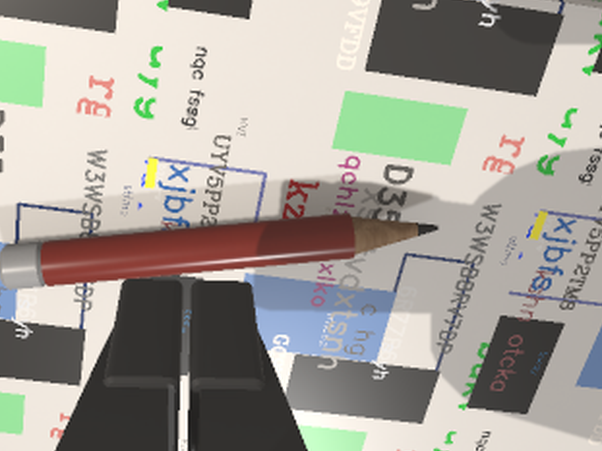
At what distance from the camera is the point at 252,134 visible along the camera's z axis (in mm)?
141

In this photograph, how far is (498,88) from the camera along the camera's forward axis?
0.144m

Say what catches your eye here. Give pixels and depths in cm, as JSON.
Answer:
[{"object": "book", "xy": [165, 99], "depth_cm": 13.6}, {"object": "pen", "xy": [198, 250], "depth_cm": 14.1}]

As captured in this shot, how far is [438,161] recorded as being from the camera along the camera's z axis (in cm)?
14.9

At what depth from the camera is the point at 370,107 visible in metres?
0.142

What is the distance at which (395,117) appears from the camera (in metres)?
0.143

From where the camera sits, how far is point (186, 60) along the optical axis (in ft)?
0.436

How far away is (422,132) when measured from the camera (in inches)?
5.73

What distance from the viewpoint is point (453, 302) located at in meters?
0.164
